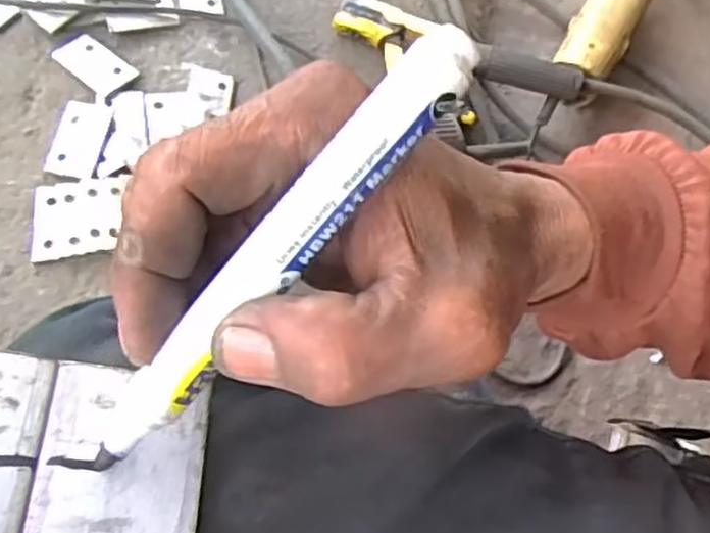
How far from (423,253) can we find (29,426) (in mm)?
105

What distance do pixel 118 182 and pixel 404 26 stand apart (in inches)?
12.55

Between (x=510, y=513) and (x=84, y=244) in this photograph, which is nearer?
(x=510, y=513)

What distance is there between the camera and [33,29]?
0.695 m

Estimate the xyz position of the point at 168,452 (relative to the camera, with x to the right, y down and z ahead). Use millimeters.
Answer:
(-48, 48, 195)

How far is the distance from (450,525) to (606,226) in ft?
0.329

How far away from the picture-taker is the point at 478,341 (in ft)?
0.555

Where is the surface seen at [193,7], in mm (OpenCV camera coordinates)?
(-156, -250, 737)

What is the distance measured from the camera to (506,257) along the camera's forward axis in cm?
19.5

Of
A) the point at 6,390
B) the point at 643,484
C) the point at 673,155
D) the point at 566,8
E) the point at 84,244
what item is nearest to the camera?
the point at 6,390

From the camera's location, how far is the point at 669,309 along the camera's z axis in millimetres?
250

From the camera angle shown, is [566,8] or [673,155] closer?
[673,155]

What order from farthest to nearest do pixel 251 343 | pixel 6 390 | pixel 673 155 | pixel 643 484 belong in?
pixel 643 484, pixel 673 155, pixel 6 390, pixel 251 343

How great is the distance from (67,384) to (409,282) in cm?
9.3

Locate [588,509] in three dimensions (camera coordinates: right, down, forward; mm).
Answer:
(77, 80, 247)

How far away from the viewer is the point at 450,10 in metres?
0.793

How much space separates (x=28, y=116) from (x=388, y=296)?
58.7cm

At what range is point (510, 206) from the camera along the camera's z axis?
8.15 inches

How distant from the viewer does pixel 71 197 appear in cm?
62.1

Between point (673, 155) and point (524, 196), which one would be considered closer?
point (524, 196)

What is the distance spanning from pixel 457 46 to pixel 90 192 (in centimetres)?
51.8

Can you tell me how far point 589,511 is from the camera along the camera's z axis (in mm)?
246

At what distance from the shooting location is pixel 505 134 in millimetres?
805
